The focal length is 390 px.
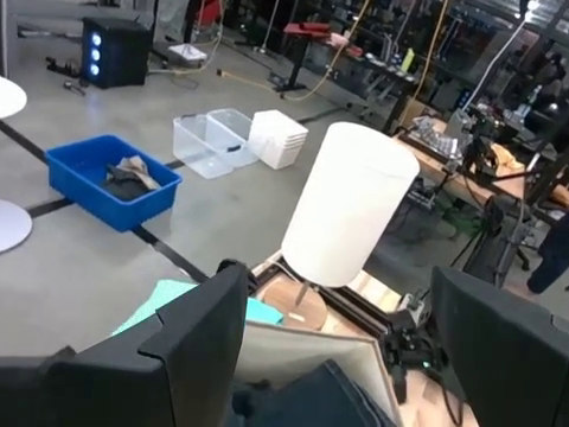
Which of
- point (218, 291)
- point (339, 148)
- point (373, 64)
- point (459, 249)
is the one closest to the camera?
point (218, 291)

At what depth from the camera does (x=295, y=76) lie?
4.45 m

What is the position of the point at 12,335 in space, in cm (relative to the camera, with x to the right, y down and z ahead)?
(-96.0, 43.0, 139.6)

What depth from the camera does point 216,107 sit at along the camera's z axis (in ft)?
11.46

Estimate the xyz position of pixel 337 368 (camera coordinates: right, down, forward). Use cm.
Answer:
(7.5, 21.7, 53.3)

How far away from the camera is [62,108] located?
2.69m

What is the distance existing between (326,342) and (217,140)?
2359 mm

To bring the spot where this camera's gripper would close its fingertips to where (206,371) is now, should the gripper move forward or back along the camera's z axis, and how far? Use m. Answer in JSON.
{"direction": "back", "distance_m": 0.033}

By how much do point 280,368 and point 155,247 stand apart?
1536 millimetres

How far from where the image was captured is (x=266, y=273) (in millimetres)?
871

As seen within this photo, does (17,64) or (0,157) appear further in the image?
(17,64)

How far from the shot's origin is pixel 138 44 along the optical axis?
309.7 cm

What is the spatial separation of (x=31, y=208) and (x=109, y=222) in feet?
1.17

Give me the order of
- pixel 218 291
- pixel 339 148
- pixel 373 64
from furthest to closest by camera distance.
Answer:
1. pixel 373 64
2. pixel 339 148
3. pixel 218 291

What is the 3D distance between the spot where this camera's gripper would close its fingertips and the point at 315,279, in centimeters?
57.0

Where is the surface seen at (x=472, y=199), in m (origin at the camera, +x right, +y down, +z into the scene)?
(0.947, -0.069, 1.875)

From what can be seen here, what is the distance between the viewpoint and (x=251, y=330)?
1.695 feet

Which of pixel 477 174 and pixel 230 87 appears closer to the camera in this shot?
pixel 477 174

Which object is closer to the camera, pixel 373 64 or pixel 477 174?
pixel 477 174

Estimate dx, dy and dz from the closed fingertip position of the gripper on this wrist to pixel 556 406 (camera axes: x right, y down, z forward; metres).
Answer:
(0.026, 0.010, -0.052)

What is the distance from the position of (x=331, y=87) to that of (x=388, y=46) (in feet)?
2.85

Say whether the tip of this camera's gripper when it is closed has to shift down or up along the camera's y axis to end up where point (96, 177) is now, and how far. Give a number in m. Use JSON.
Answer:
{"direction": "up", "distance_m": 0.219}

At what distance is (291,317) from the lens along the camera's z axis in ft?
2.56

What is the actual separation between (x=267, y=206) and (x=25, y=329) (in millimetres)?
1475

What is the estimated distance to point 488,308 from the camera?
7.4 cm

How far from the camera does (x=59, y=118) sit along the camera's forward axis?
2.59m

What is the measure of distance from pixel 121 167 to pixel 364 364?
196.0cm
